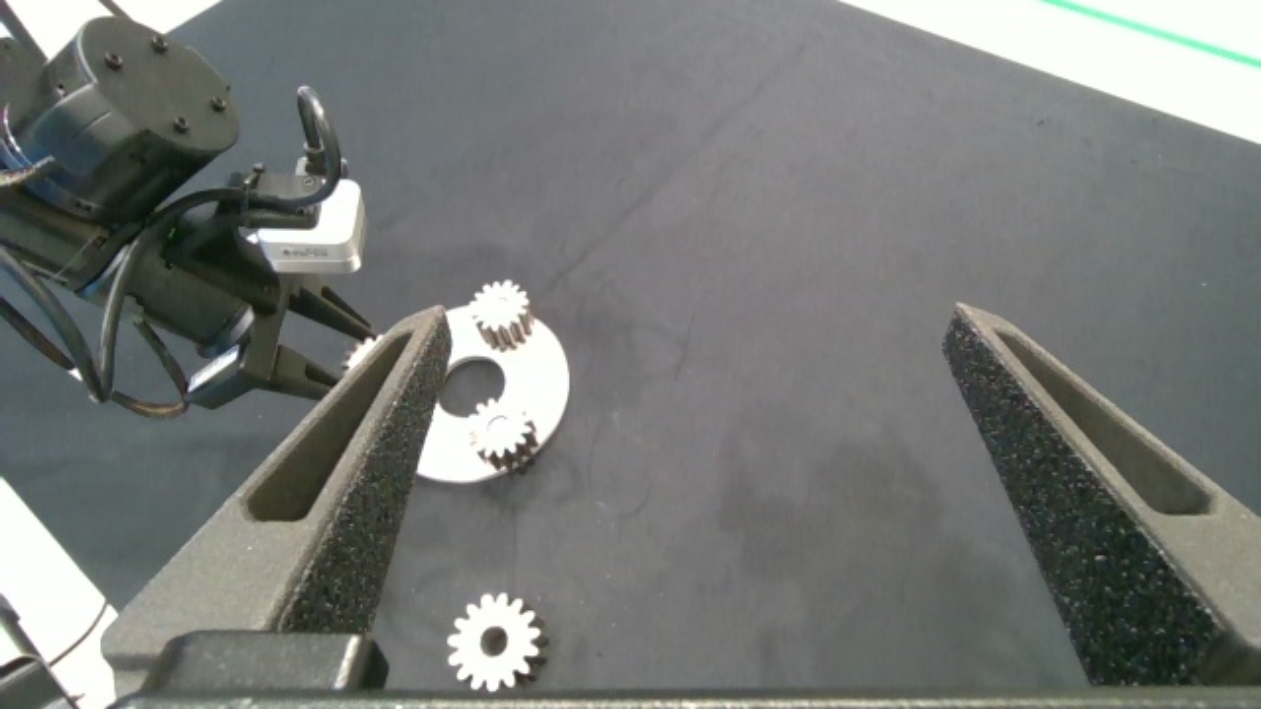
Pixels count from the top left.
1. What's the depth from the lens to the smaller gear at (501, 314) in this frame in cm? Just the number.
43.1
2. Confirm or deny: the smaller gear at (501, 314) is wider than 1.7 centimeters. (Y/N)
Y
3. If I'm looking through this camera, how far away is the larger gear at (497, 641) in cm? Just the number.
35.9
